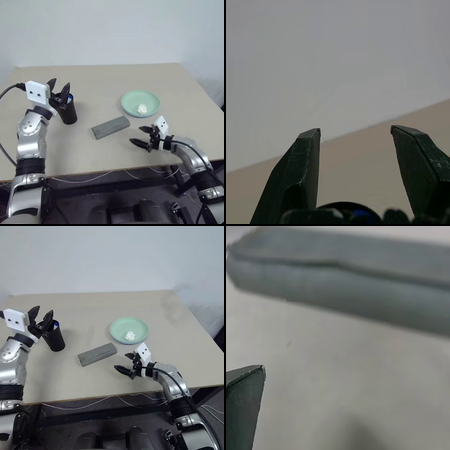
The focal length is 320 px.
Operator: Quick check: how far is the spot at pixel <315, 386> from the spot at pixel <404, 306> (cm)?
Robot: ~6 centimeters
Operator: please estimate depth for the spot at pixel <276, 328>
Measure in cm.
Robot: ~19 centimeters
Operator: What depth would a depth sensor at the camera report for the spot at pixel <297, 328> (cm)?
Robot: ~19 centimeters
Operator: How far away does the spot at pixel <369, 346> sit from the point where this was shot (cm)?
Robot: ~17 centimeters
